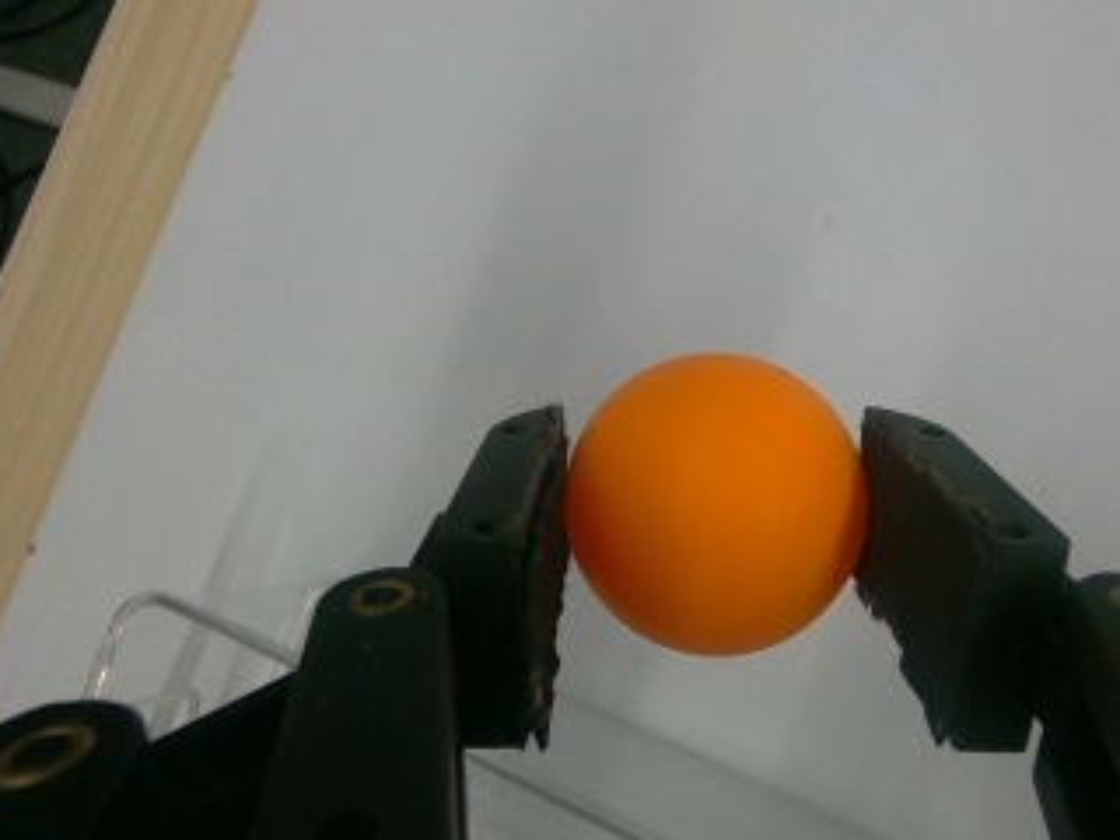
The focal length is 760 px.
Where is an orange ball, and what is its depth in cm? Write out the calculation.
Location: (715, 470)
Opposite edges: (609, 399), (821, 611)
Size in pixels = sqrt((821 - 609)^2 + (611 - 399)^2) = 300 px
Physical size: about 3.4 cm
Depth = focal length * physical size / size in pixels = 760 * 3.4 / 300 = 8.6 cm
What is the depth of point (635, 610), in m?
0.084
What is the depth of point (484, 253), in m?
0.275
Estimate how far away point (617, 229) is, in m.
0.265
